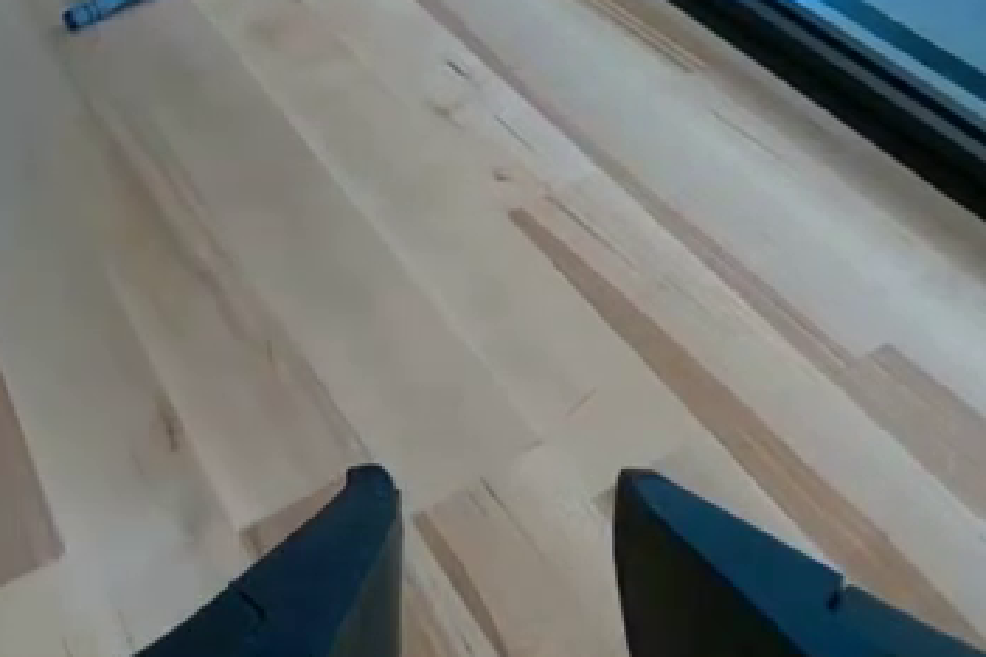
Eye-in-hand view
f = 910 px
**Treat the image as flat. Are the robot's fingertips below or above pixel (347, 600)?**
above

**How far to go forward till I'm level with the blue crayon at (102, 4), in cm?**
35.8

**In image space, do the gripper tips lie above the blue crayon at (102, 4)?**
no

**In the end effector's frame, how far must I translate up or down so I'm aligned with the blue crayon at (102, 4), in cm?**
up by 5.8

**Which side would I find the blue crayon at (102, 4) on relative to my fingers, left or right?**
left

